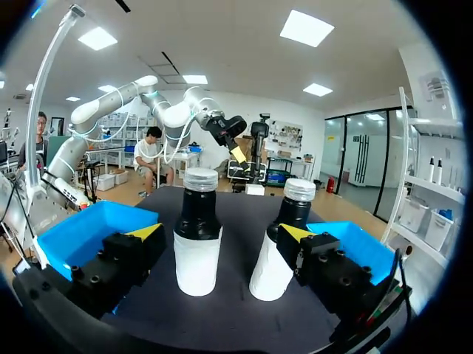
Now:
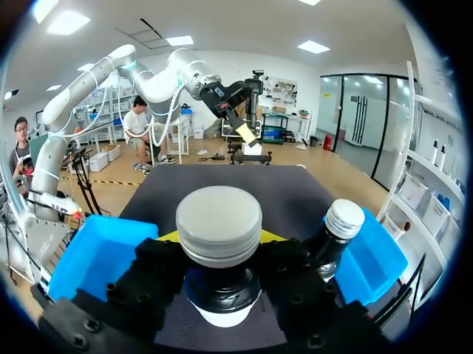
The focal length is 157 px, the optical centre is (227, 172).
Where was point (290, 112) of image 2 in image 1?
[294, 156]
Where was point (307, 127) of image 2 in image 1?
[310, 171]
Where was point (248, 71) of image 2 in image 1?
[256, 115]
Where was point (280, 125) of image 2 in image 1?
[284, 169]
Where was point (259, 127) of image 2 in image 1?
[264, 171]
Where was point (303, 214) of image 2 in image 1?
hidden
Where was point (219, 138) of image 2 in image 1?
[224, 179]
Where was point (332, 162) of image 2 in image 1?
[334, 203]
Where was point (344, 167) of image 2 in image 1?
[345, 207]
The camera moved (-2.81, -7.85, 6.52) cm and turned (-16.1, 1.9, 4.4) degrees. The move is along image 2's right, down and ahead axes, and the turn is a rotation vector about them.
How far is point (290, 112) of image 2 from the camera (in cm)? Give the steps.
Match in image 1: (294, 156)
Lens distortion: too large to triangulate
Depth by eye ≈ 408.3 cm
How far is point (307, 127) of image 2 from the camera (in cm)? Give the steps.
Match in image 1: (310, 171)
Lens distortion: too large to triangulate
Depth by eye ≈ 413.3 cm
